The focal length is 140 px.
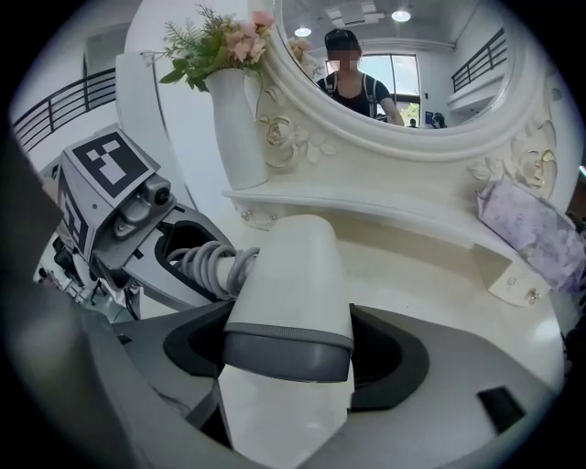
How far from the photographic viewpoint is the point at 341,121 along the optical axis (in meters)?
0.184

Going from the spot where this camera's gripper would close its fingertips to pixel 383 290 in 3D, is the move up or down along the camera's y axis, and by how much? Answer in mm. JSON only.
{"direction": "down", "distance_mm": 22}

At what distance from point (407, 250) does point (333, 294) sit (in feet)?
0.677

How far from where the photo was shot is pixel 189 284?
0.314ft

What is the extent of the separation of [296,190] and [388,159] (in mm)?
165

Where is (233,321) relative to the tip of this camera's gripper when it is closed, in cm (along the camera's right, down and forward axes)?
(-2.6, -0.4, -4.1)

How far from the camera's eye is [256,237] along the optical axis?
28.2cm

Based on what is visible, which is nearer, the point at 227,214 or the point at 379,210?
the point at 379,210

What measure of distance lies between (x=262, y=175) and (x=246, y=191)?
2.01 inches

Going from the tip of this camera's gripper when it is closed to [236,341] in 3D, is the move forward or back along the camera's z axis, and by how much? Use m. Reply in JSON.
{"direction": "back", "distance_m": 0.050}

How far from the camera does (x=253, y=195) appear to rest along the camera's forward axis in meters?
0.241

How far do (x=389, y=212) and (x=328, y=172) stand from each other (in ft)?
0.518

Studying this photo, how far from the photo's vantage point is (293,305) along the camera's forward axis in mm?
67

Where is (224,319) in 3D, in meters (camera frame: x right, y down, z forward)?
(-0.042, 0.052, 0.071)

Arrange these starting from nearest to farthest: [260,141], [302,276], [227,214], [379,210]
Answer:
1. [302,276]
2. [379,210]
3. [260,141]
4. [227,214]

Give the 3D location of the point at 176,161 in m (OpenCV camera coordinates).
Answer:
(-0.789, -0.484, 0.700)

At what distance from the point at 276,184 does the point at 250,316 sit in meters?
0.245

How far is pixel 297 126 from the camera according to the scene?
0.234m

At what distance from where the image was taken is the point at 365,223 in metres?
0.263

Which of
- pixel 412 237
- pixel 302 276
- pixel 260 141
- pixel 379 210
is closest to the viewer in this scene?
pixel 302 276

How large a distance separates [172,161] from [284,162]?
0.926 metres

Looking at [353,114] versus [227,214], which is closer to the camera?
[353,114]

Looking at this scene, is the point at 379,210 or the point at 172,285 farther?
the point at 379,210

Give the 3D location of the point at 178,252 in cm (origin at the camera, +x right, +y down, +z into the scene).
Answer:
(-12.2, 2.0, 12.0)

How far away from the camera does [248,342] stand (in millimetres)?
55

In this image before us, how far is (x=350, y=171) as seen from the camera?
0.235m

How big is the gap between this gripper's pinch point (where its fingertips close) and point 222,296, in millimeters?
57
